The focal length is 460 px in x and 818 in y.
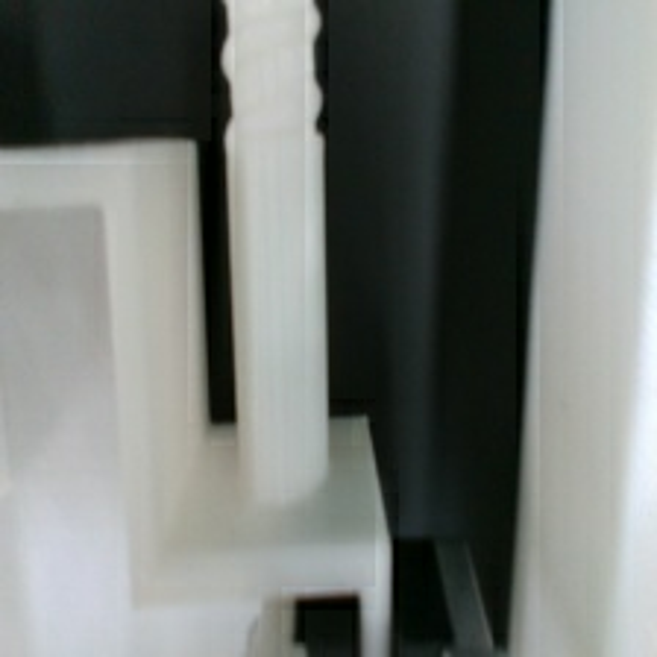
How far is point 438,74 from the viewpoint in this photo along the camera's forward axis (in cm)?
8.7

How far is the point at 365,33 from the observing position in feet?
0.279

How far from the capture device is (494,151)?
91 millimetres

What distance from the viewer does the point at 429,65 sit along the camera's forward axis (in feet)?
0.283

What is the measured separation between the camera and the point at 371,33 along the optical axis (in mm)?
85

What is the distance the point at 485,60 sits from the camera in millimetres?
87
